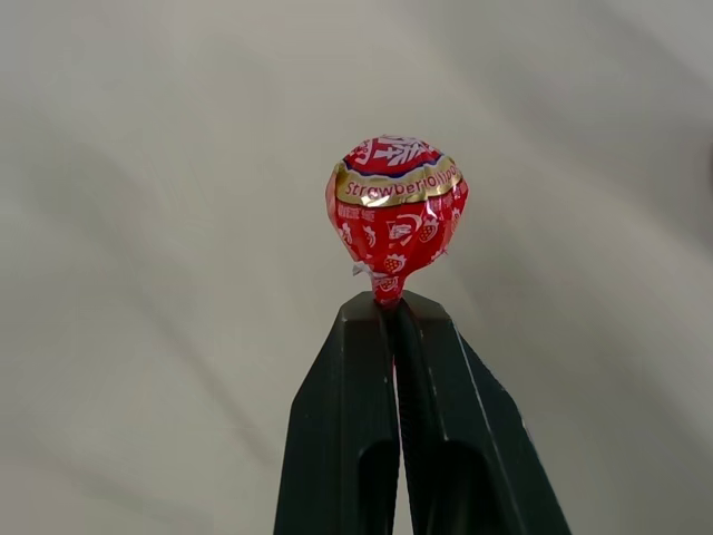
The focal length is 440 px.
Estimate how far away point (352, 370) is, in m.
0.068
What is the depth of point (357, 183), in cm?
8.4
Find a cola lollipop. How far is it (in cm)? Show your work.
Location: (397, 194)
Endpoints: (340, 161), (439, 253)
Span in pixels = √((439 − 340)² + (253 − 161)²) = 135 px
Physical span ≈ 2.7 cm
Distance = focal length × physical span / span in pixels = 440 × 2.7 / 135 = 8.8 cm
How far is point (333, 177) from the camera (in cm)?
8.9
